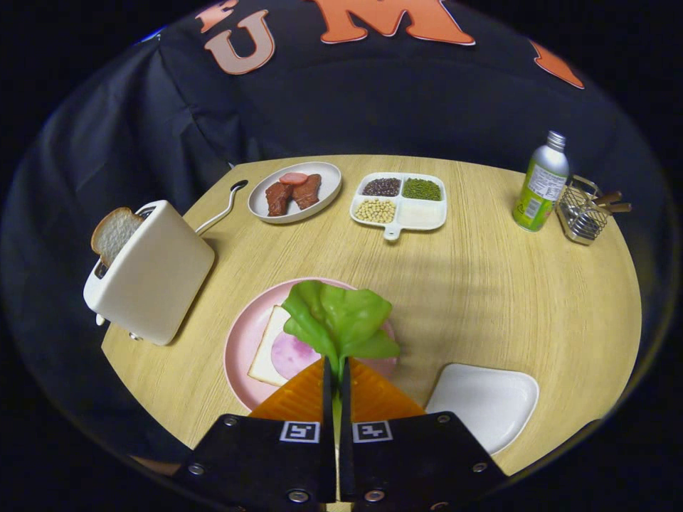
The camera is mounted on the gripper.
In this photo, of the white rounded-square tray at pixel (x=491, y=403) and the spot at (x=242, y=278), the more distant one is the spot at (x=242, y=278).
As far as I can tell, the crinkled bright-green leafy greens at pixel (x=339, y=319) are 15.7 centimeters from the camera.
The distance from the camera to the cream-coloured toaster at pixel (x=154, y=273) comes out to 25.3 centimeters.
